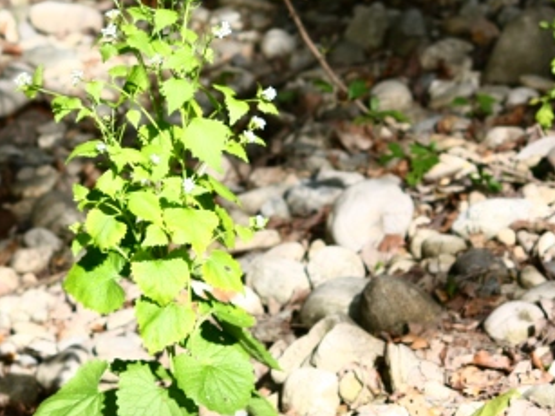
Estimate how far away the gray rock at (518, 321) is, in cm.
331.2
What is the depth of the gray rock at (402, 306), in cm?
342.0
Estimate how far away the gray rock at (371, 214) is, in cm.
394.5
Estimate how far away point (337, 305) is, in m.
3.604
